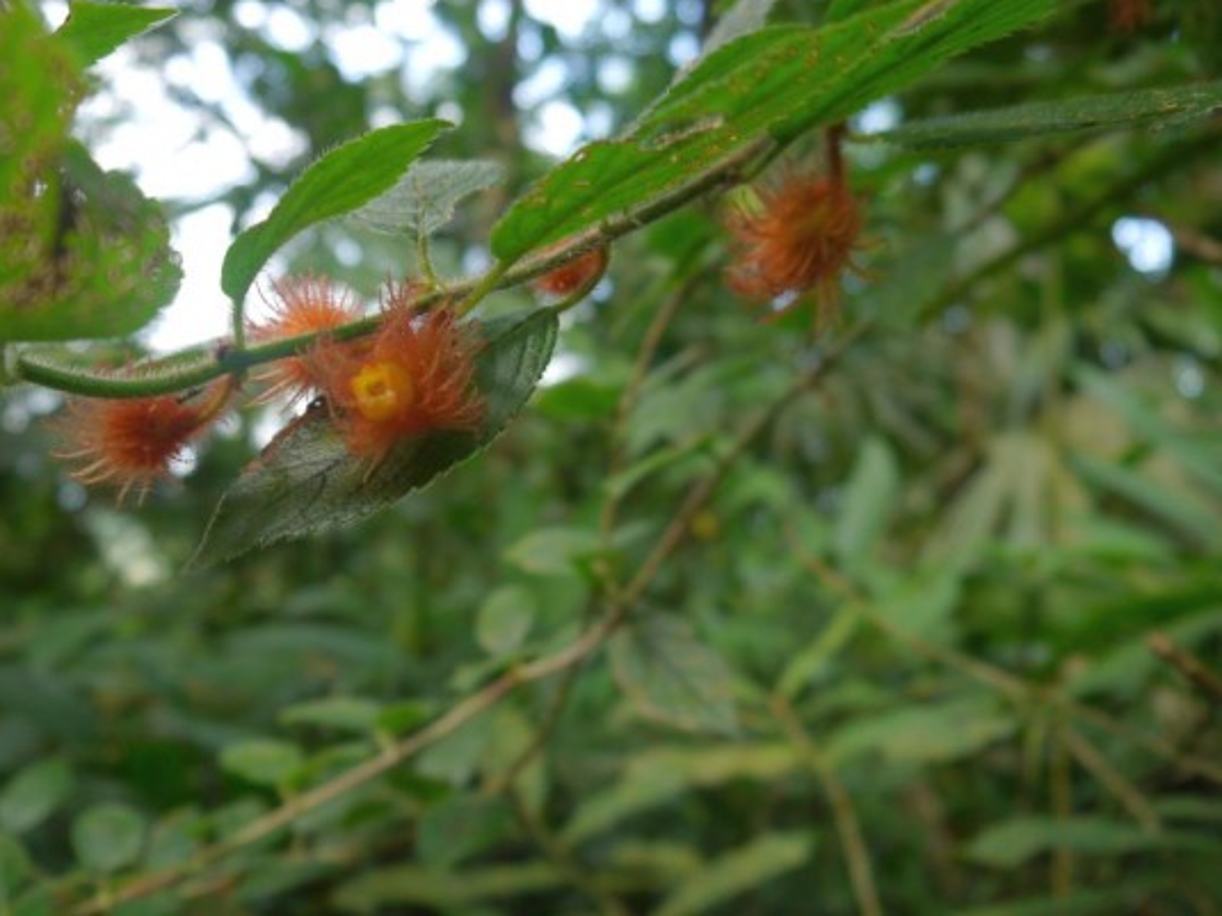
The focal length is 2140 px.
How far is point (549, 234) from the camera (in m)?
0.324
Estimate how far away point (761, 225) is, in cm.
37.4
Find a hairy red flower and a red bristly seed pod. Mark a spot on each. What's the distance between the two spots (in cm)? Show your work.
Hairy red flower: pixel (400, 378), depth: about 33.1 cm
Red bristly seed pod: pixel (135, 435), depth: about 34.9 cm
Difference in the image plane: about 4.5 cm
Depth difference = 34.9 - 33.1 = 1.8 cm
Straight-line distance = sqrt(difference in the image plane^2 + depth difference^2) = sqrt(4.5^2 + 1.8^2) = 4.8 cm
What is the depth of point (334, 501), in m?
0.333
